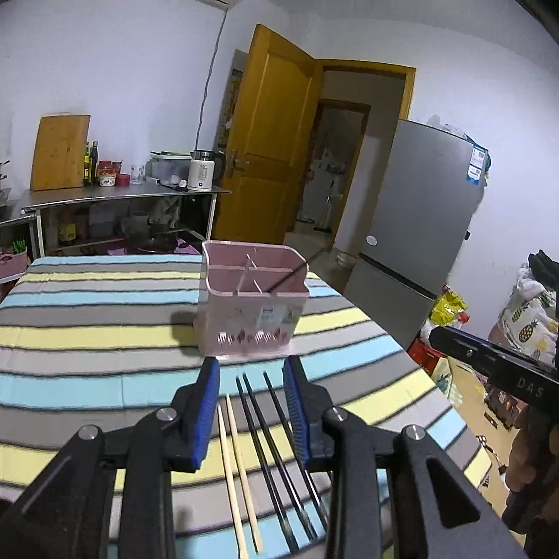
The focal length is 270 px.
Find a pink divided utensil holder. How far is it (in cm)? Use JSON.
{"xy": [240, 319], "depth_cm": 35.4}
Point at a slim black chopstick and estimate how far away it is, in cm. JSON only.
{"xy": [276, 499], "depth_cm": 20.8}
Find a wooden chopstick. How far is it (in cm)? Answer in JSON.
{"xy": [233, 429], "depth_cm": 27.3}
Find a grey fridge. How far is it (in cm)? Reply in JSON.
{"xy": [431, 193], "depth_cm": 94.7}
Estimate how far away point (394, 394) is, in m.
0.361
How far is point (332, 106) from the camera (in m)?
2.700
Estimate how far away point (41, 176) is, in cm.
101.7
